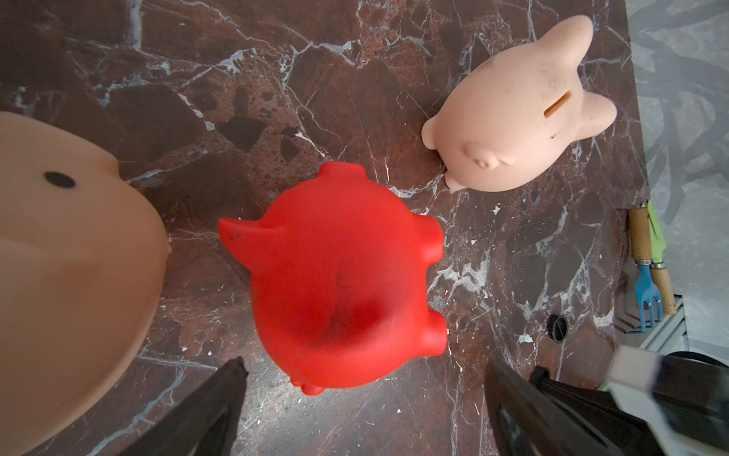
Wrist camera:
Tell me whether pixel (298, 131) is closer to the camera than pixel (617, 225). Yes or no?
Yes
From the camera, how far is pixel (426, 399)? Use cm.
25.3 centimeters
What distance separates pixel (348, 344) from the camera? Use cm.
10.7 centimeters
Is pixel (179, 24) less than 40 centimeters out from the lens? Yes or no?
Yes
